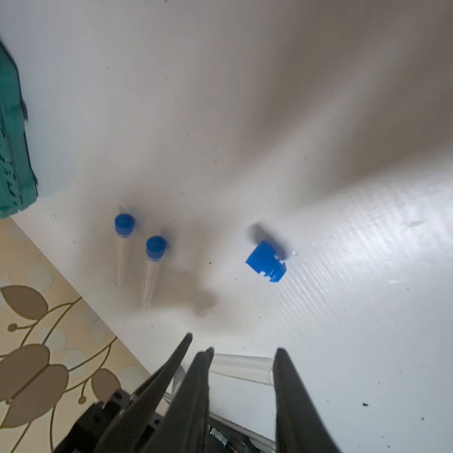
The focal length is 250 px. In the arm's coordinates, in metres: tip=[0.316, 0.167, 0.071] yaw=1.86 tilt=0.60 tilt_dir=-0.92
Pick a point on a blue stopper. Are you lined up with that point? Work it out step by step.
Blue stopper: pixel (263, 261)
Where the gripper would land if lowered straight down: (302, 254)
Gap right in the picture ~ -0.016 m
Gap up in the picture ~ -0.002 m
Picture right, in the arm's axes = (cos(yaw), sin(yaw)) = (cos(1.86), sin(1.86)) = (-0.285, 0.958)
Picture up, in the arm's axes = (-sin(yaw), cos(yaw)) = (-0.958, -0.285)
Move = gap right * picture right + gap up * picture up = -0.016 * (-0.285, 0.958) + (-0.002) * (-0.958, -0.285) = (0.006, -0.015) m
New position = tip + move = (0.316, 0.167) + (0.006, -0.015) = (0.322, 0.152) m
Distance to move = sqrt(0.006**2 + (-0.015)**2) = 0.016 m
Lined up (within 0.02 m)? 0.016 < 0.02, so yes
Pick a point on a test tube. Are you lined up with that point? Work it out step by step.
Test tube: pixel (124, 222)
Where the gripper would land if lowered straight down: (302, 254)
Gap right in the picture ~ -0.152 m
Gap up in the picture ~ -0.038 m, after correcting for the viewing angle (in raw pixels, the point is above the landing spot)
Picture right, in the arm's axes = (cos(yaw), sin(yaw)) = (cos(1.86), sin(1.86)) = (-0.285, 0.958)
Picture up, in the arm's axes = (-sin(yaw), cos(yaw)) = (-0.958, -0.285)
Move = gap right * picture right + gap up * picture up = -0.152 * (-0.285, 0.958) + (-0.038) * (-0.958, -0.285) = (0.080, -0.135) m
New position = tip + move = (0.316, 0.167) + (0.080, -0.135) = (0.396, 0.032) m
Distance to move = sqrt(0.080**2 + (-0.135)**2) = 0.157 m
Lined up (within 0.02 m)? 0.157 >= 0.02, so no
